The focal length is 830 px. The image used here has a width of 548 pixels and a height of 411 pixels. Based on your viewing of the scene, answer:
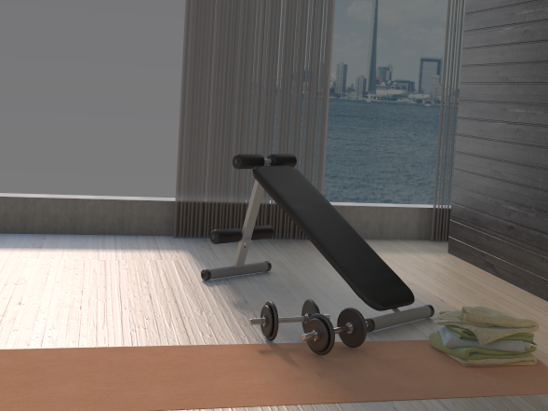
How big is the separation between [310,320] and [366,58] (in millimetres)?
32839

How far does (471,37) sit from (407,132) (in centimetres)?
2982

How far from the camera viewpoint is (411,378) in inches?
130

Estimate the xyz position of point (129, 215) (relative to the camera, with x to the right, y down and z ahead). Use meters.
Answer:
(-1.05, 0.07, 6.15)

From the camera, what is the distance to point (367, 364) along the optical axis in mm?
3455

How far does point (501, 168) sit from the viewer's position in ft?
17.4

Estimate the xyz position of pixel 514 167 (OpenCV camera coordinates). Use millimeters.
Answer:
(1521, -239, 5126)

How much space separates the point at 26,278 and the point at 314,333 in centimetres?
195

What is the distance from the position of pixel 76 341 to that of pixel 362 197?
108 ft

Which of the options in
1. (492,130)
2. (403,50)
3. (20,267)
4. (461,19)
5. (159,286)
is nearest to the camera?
(159,286)

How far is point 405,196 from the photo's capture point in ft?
117

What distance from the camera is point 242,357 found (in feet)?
11.4

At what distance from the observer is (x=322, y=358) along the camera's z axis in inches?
138

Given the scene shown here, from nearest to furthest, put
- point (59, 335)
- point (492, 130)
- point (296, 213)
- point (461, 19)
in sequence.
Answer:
point (59, 335)
point (296, 213)
point (492, 130)
point (461, 19)

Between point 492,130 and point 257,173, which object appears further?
point 492,130

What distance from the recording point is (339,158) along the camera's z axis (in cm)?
3630

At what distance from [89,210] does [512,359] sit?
11.6 ft

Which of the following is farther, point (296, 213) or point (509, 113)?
point (509, 113)

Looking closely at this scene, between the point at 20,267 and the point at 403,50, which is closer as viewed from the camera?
the point at 20,267

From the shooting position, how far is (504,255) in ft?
17.2

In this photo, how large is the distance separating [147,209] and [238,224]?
2.22ft

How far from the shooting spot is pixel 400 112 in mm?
35197

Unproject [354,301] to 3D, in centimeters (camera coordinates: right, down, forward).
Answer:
(44, 52, 452)
